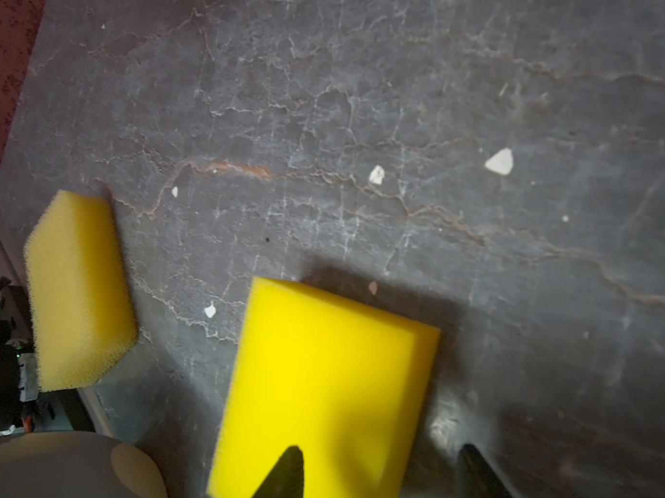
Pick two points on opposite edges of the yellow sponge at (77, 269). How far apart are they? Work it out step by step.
True span ≈ 12.5 cm
Opposite edges: (68, 191), (91, 384)
Span in the image = √((91 − 68)² + (384 − 191)²) = 194 px
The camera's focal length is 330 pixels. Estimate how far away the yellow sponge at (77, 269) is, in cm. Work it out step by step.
Depth = focal length × true span / span in the image = 330 × 12.5 / 194 = 21.3 cm
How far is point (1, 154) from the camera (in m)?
0.412
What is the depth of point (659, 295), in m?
0.090
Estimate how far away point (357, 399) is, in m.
0.101
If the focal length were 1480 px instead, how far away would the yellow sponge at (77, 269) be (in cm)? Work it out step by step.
Depth = focal length × true span / span in the image = 1480 × 12.5 / 194 = 95.4 cm
